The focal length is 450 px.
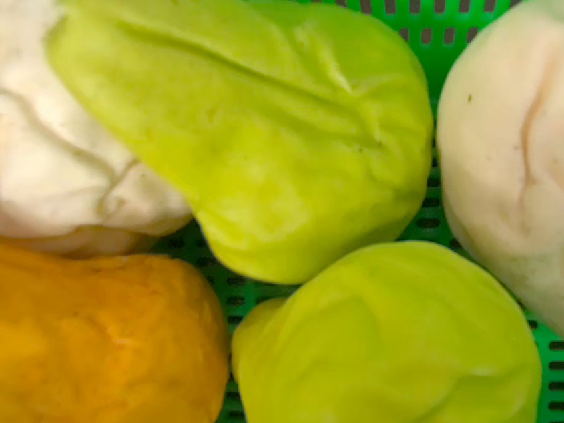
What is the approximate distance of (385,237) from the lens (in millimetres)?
115

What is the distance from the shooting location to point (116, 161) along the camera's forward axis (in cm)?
11.6

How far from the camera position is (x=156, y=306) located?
125 millimetres

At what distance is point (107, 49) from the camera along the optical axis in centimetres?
9.9

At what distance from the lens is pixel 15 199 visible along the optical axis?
128mm

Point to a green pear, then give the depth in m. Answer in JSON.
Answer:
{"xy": [386, 411], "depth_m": 0.071}

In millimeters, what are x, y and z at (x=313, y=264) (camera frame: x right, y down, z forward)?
(8, 12, 110)

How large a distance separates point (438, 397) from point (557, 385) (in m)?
0.095

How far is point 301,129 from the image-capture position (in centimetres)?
10.3

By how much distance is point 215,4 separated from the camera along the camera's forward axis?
10.4 cm

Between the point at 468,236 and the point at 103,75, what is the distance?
0.284 ft

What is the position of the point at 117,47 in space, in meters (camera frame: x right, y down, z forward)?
(-0.029, -0.028, 0.099)

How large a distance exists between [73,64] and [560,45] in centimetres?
9.7

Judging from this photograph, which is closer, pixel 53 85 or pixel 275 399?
pixel 275 399

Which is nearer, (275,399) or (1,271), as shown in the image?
(275,399)

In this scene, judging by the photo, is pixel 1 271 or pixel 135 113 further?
pixel 1 271

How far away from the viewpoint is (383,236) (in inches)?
4.52

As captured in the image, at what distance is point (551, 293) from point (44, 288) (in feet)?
0.397
